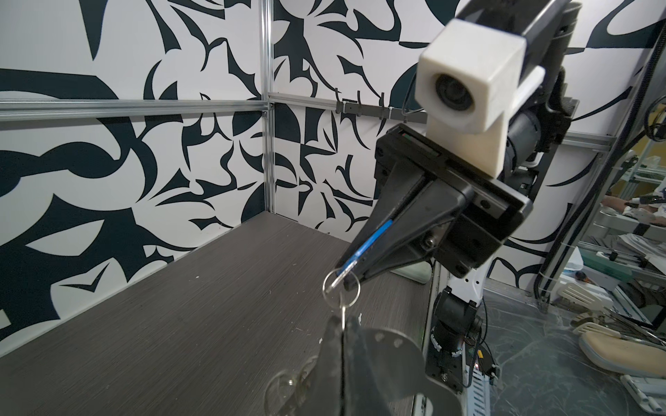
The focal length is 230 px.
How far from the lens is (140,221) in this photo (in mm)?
620

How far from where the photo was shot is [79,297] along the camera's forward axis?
540 mm

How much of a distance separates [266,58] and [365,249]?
927 mm

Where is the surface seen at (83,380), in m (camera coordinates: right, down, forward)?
(-0.460, 0.301, 0.414)

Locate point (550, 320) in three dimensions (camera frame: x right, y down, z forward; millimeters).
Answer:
(562, 307, 625)

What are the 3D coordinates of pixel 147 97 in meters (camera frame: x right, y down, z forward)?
(-0.477, -0.233, 0.569)

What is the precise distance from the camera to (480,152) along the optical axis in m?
0.130

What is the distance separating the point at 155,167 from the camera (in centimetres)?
62.4

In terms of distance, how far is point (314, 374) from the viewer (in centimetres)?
6.7

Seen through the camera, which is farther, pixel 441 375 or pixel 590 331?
pixel 590 331

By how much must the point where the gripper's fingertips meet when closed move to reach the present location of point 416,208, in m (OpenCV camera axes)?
(0.044, -0.046, 0.039)

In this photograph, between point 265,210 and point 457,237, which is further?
point 265,210

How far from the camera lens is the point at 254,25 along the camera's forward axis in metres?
0.793

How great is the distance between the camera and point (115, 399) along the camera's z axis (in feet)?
1.289

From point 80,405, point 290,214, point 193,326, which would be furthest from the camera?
point 290,214

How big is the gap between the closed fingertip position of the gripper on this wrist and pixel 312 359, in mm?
468

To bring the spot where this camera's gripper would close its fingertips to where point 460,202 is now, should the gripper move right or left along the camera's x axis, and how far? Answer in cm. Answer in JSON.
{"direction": "right", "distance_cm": 6.6}

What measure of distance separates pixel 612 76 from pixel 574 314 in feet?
1.891

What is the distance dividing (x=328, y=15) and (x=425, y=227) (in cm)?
82.6

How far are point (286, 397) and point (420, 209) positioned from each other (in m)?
0.435

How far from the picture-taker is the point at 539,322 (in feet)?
2.030

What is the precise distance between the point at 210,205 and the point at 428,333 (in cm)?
76.0

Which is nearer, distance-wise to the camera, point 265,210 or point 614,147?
point 614,147

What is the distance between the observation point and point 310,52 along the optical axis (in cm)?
79.3

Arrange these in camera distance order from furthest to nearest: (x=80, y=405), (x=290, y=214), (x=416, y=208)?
(x=290, y=214), (x=80, y=405), (x=416, y=208)

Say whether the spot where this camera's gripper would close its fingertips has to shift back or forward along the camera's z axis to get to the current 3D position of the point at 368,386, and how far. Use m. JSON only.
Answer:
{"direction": "back", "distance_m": 0.033}

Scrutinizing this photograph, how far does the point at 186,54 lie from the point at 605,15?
99.3 cm
